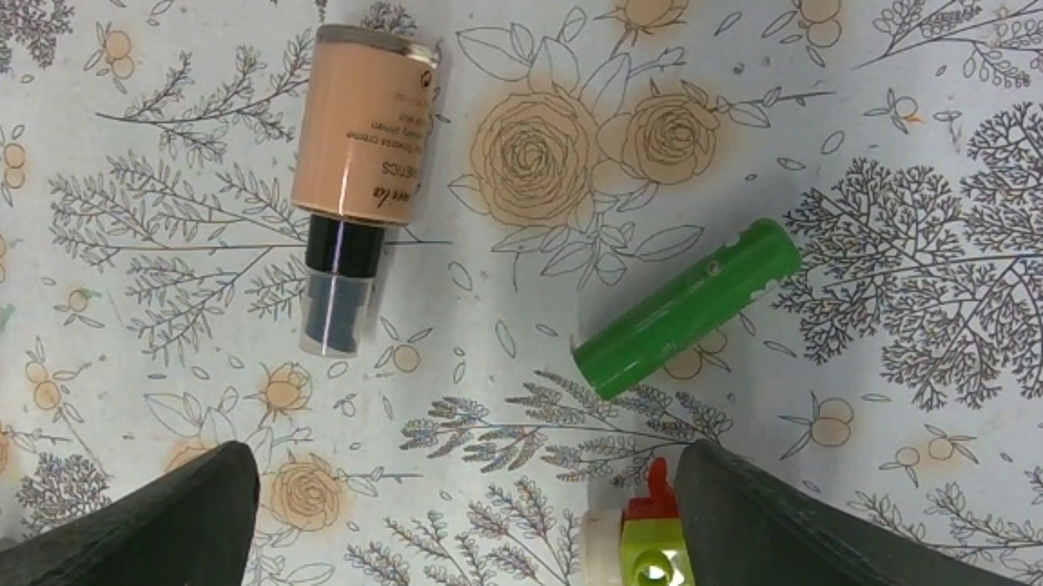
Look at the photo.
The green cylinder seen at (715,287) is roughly 1.8 centimeters across.
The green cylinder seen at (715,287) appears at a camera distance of 21.9 centimeters.
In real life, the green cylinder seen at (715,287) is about 6.8 centimeters long.
